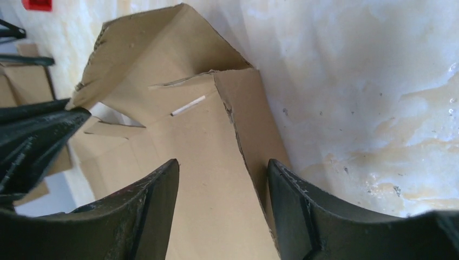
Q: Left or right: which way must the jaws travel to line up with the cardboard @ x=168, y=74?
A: left
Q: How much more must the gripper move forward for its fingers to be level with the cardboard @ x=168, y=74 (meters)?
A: 0.076
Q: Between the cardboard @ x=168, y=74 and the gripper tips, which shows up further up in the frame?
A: the cardboard @ x=168, y=74
